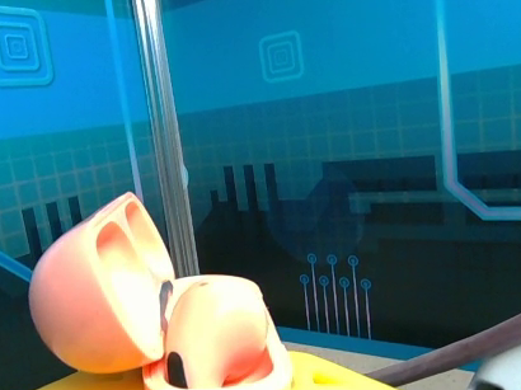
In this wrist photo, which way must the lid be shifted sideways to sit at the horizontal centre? right
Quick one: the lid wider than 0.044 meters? No.
